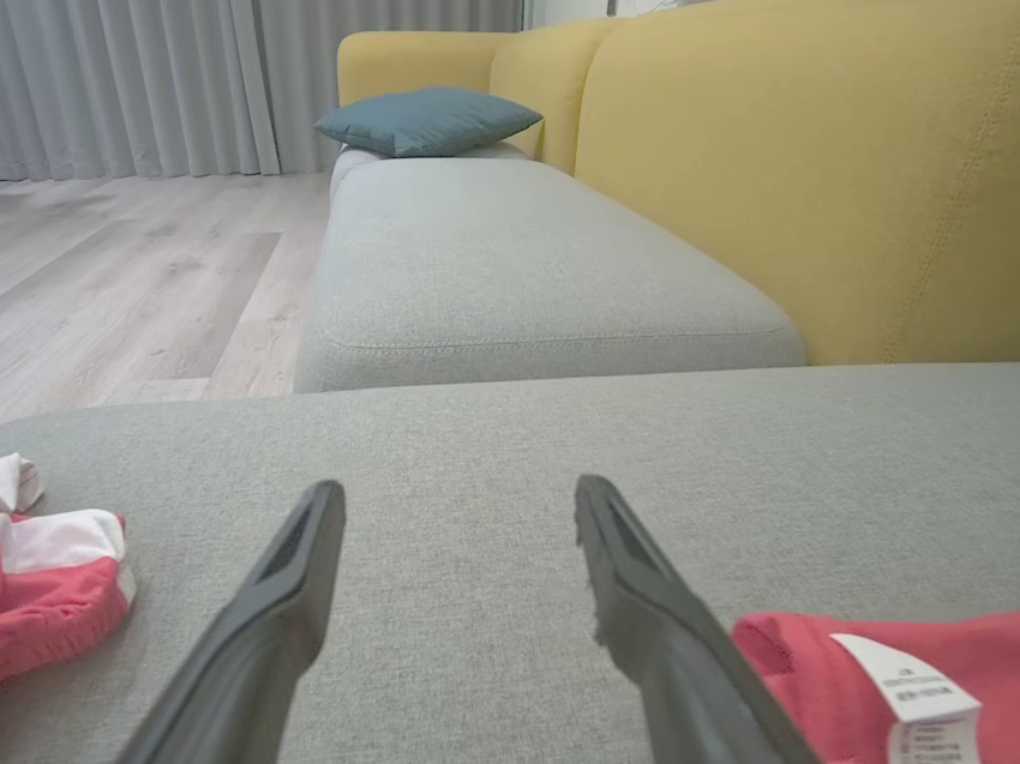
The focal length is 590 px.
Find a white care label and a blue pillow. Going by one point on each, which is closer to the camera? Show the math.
White care label: at (934, 747), depth ≈ 16.8 cm
Blue pillow: at (438, 121), depth ≈ 152.0 cm
Depths: 16.8 < 152.0
Closer to the camera: white care label
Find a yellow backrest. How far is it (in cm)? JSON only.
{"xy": [923, 151], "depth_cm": 53.2}
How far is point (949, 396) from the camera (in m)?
0.405
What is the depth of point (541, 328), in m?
0.598
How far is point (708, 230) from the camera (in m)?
0.884
